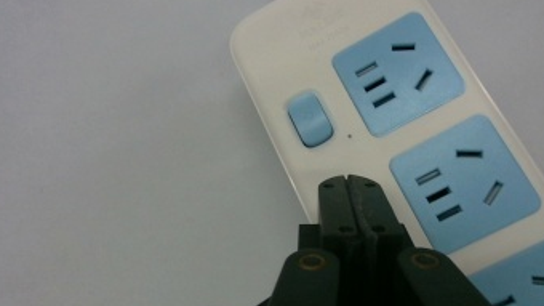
Edge to edge, the blue rocker switch spans 11 mm.
